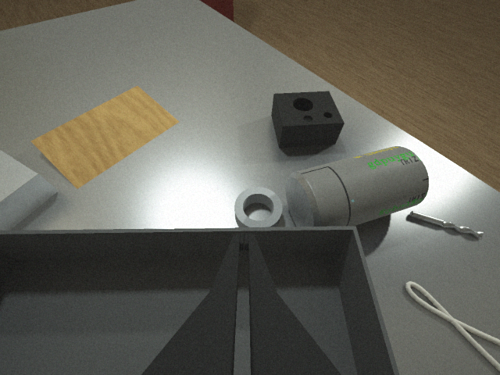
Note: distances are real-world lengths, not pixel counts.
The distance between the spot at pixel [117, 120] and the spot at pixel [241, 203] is 8.4 inches.
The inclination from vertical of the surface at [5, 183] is 90°.
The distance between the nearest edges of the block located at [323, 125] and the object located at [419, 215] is 4.8 inches.
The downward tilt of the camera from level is 56°.
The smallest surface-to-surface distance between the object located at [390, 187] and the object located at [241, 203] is 0.3 inches.
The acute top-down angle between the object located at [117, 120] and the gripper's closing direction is 50°.
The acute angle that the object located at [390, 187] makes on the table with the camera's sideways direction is 18°.
